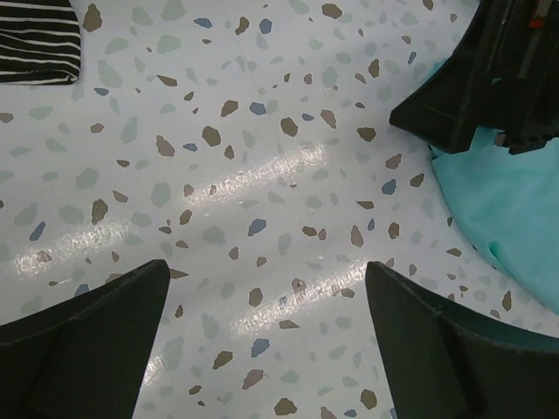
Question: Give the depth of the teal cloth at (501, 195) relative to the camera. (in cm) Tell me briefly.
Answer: Somewhere near 33.7 cm.

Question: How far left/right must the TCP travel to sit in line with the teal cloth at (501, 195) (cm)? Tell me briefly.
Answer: Probably 22.6 cm to the right.

